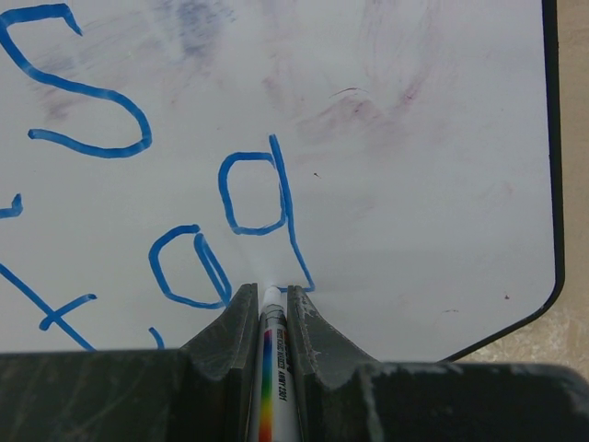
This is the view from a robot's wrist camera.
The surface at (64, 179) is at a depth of 14.0 cm.
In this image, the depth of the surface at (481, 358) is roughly 25.5 cm.
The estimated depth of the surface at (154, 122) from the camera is 13.8 cm.
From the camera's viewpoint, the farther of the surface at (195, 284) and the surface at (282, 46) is the surface at (195, 284).
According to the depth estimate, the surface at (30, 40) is 11.9 cm from the camera.
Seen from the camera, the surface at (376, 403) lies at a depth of 3.5 cm.
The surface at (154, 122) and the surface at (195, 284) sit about 7.1 cm from each other.
